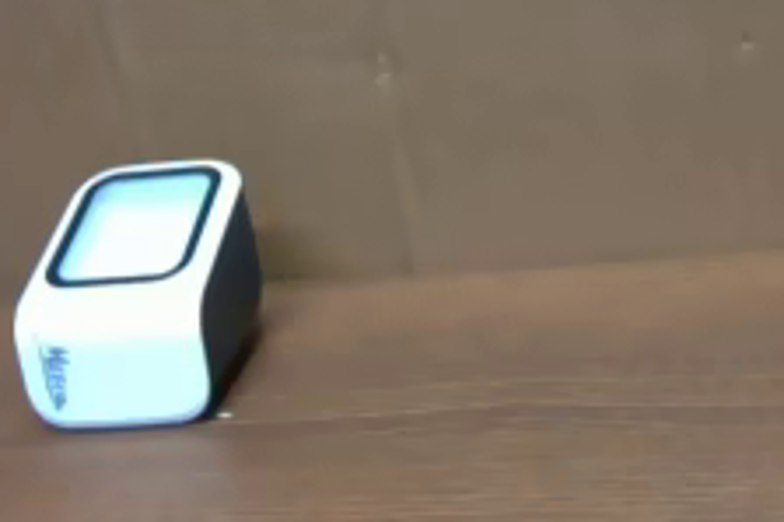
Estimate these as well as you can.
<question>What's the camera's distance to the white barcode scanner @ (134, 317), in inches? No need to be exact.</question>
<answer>20 inches.</answer>
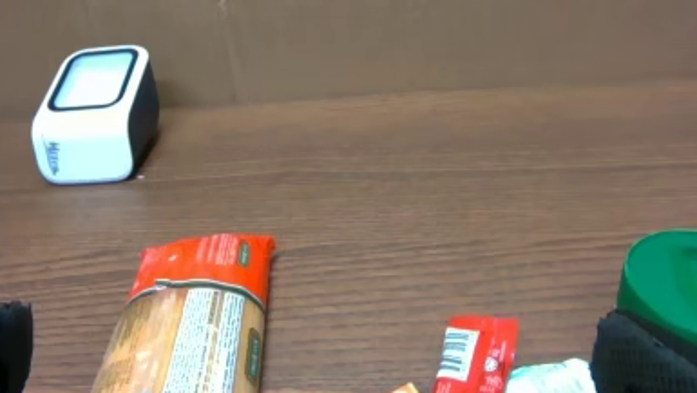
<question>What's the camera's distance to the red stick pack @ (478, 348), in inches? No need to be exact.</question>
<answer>11 inches.</answer>
